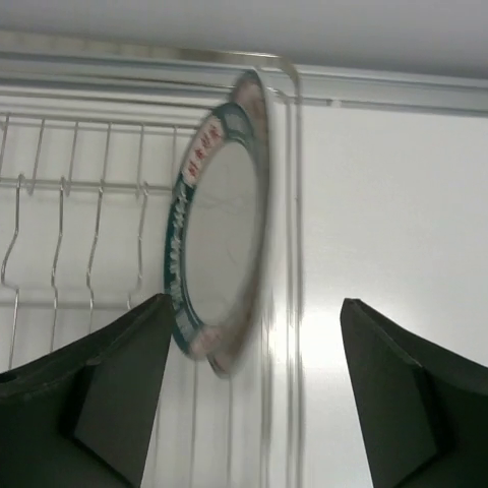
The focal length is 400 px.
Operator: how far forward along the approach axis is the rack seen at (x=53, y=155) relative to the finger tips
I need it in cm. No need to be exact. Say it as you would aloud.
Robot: Twenty-four centimetres.
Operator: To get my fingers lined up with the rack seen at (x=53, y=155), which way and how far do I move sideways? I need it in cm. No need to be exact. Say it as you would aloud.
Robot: Twenty centimetres to the left.
